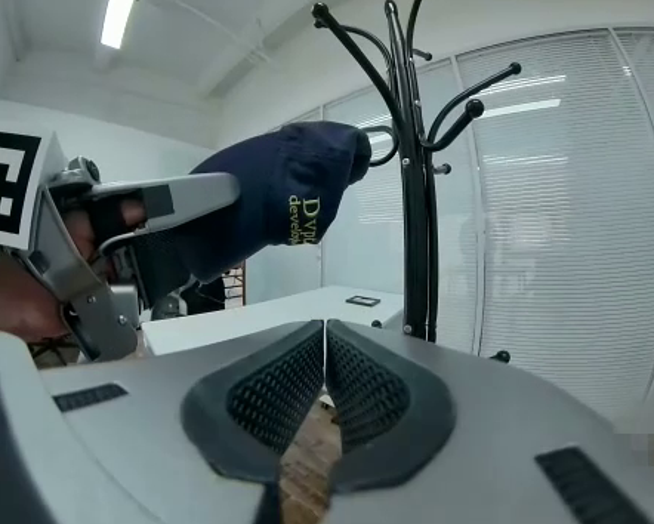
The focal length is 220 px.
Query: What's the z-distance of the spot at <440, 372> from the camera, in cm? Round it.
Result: 7 centimetres
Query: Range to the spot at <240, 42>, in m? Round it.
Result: 1.45 metres
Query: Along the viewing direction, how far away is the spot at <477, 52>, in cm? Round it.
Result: 77 centimetres
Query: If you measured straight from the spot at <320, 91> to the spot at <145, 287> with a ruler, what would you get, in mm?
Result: 1913 millimetres
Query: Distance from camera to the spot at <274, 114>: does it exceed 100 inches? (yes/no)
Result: no
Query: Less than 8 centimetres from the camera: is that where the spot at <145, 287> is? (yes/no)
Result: no
